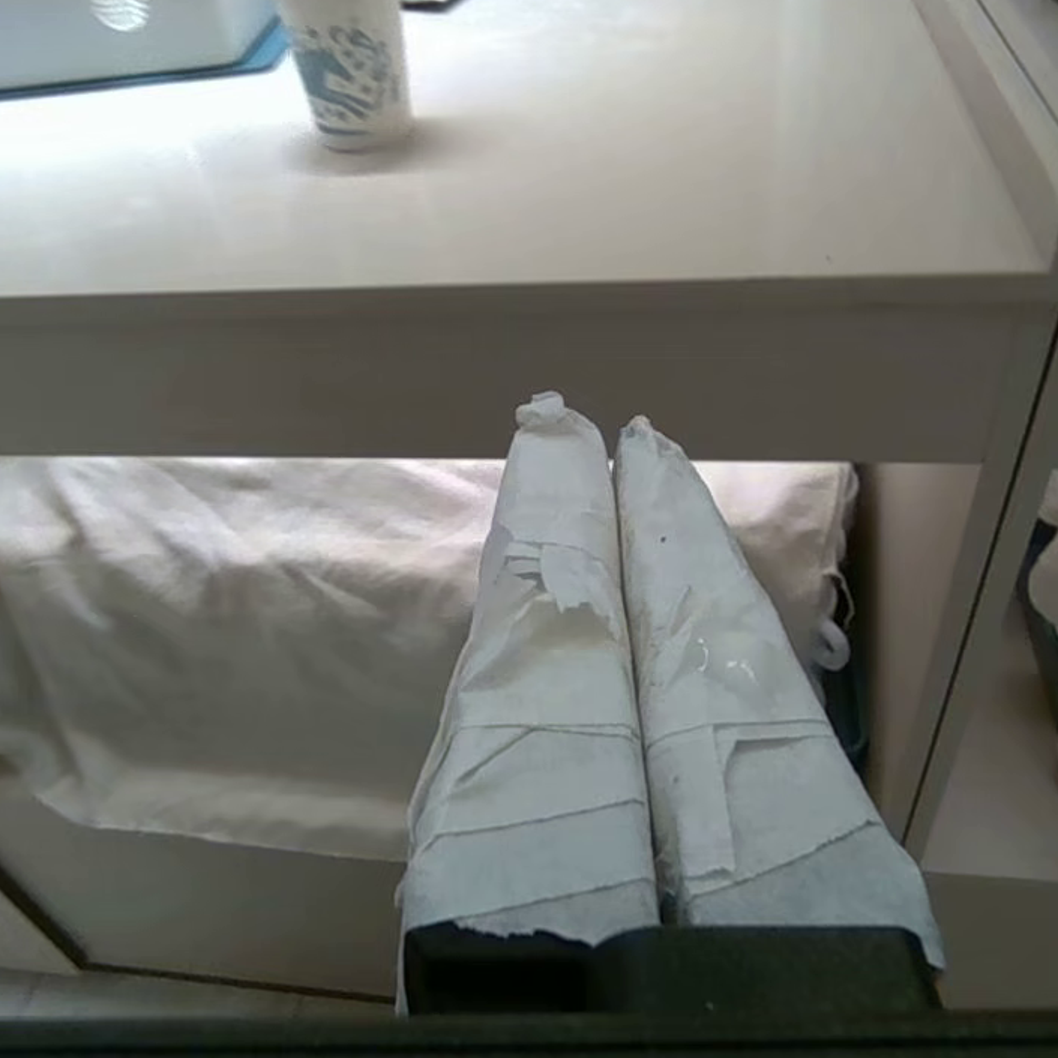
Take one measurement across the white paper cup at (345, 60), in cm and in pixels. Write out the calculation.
True size ≈ 5.7 cm
Endpoints: (297, 66), (404, 53)
Apparent size = √((404 − 297)² + (66 − 53)²) = 108 px
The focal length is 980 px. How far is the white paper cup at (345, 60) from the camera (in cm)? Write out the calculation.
Depth = focal length × true size / apparent size = 980 × 5.7 / 108 = 51.7 cm
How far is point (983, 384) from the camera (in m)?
0.420
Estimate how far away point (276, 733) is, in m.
0.818
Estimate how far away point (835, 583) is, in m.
0.710
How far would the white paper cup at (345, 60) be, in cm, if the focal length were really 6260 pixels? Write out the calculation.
Depth = focal length × true size / apparent size = 6260 × 5.7 / 108 = 330.4 cm
